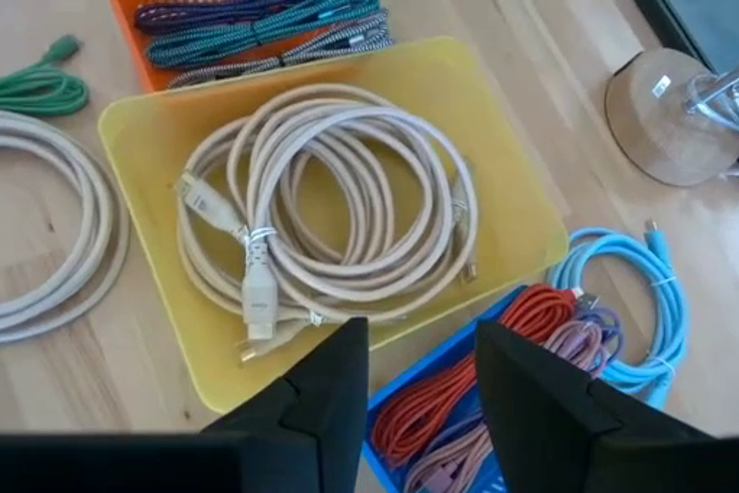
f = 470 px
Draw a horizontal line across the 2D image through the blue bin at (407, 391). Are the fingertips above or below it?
above
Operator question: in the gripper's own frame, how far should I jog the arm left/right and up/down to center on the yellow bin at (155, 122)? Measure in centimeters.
14.9 centimetres left; 3.4 centimetres up
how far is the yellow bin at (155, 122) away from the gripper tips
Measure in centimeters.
roughly 25.1 centimetres
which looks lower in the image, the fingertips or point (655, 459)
point (655, 459)
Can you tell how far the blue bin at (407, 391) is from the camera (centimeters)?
roughly 29.2 centimetres
